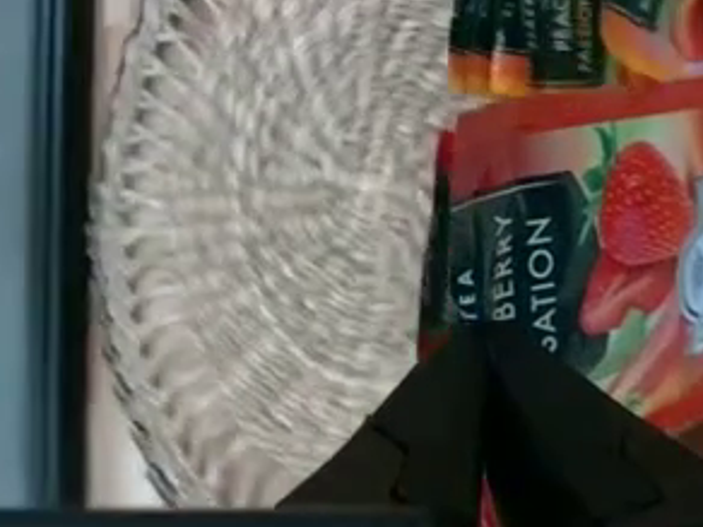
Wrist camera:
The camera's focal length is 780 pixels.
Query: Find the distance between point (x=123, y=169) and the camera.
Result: 16.0 in, roughly.
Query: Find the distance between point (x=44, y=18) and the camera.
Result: 17.0 in, roughly.
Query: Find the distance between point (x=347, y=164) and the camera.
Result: 12.5 in, roughly.
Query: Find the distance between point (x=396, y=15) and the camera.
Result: 12.1 in, roughly.
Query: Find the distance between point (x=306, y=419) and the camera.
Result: 12.9 in, roughly.
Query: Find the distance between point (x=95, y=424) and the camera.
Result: 16.4 in, roughly.
